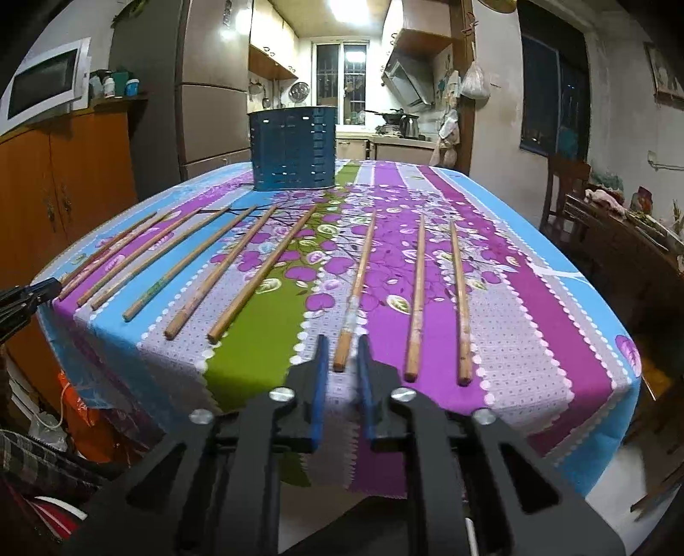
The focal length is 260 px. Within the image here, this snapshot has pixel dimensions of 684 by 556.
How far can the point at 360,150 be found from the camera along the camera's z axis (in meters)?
2.874

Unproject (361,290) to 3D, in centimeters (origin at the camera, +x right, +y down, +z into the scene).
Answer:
(1.2, 0.5, 17.9)

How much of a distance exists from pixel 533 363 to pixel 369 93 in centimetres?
386.5

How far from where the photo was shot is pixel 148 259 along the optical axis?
21.1 cm

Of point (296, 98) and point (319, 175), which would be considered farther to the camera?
point (296, 98)

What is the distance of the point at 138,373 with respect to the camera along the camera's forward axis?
0.131 meters

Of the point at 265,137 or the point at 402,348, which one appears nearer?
the point at 402,348

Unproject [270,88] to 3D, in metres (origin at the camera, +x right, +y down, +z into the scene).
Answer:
(-0.971, -2.573, 2.666)

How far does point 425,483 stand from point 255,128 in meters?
0.467

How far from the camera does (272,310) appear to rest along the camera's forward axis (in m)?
0.161

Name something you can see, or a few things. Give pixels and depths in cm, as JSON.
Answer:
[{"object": "worn chopstick", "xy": [357, 291], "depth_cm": 17.7}]

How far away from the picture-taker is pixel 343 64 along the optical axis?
2.695 metres

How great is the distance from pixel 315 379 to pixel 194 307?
0.382ft

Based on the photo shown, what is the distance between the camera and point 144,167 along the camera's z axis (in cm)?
83.3

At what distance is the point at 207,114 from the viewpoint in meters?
0.858

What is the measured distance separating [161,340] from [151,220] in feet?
1.007

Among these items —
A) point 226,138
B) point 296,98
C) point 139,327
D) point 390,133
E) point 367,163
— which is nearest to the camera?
point 139,327

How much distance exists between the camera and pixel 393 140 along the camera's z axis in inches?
61.85
